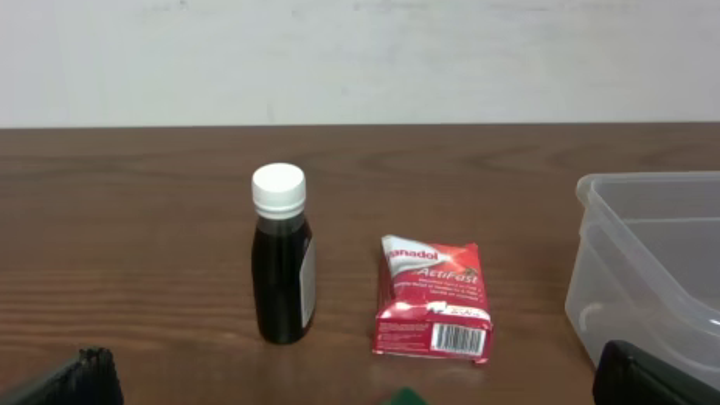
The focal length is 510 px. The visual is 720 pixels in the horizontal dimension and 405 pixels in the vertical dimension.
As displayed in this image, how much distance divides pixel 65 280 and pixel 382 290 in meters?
0.236

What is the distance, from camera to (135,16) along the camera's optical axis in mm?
532

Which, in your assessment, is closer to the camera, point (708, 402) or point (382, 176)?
point (708, 402)

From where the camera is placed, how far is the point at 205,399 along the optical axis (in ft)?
0.942

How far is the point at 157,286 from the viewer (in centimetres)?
36.6

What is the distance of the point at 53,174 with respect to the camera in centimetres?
50.5

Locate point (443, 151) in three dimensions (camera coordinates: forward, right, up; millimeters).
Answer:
(563, 92, 57)

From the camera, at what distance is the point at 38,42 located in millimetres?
541

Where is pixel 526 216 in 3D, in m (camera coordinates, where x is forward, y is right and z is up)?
(0.455, 0.149, -0.012)

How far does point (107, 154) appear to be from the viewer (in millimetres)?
548

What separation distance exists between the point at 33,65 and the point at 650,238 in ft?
2.063

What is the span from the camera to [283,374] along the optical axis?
303 mm

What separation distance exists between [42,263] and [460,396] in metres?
0.326

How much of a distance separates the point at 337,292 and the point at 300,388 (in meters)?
0.085

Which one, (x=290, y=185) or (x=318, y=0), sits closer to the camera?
(x=290, y=185)

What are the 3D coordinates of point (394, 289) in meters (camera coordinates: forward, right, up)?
(0.312, 0.021, -0.053)

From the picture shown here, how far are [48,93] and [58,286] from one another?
316 millimetres

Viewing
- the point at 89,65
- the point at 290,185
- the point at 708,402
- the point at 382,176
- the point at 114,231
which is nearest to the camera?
the point at 708,402

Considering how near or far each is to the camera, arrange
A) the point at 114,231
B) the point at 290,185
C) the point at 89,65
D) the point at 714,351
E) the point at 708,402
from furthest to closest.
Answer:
the point at 89,65, the point at 114,231, the point at 290,185, the point at 714,351, the point at 708,402

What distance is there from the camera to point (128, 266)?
1.262ft

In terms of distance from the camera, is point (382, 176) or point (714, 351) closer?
point (714, 351)

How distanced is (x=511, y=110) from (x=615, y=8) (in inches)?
6.10

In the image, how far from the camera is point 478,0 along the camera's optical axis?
21.51 inches
